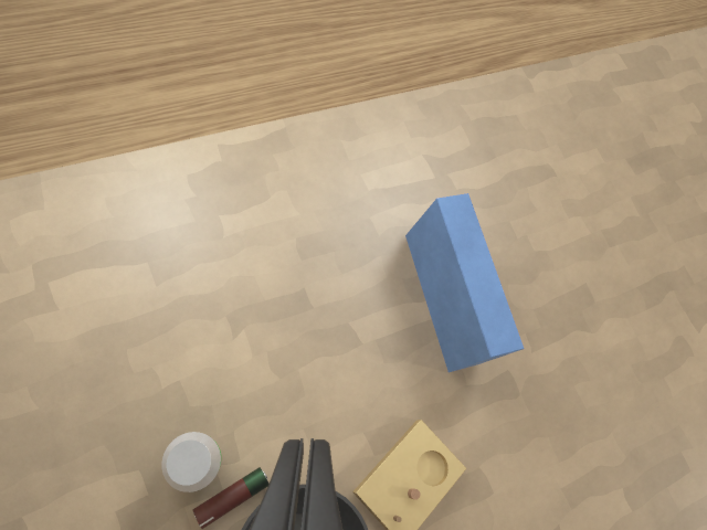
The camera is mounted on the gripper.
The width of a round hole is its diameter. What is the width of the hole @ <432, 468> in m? 0.032
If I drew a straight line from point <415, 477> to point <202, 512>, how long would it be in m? 0.195
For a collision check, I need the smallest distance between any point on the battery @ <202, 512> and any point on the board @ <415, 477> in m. 0.079
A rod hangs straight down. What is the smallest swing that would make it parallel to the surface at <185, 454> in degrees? 90
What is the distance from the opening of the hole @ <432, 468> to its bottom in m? 0.008
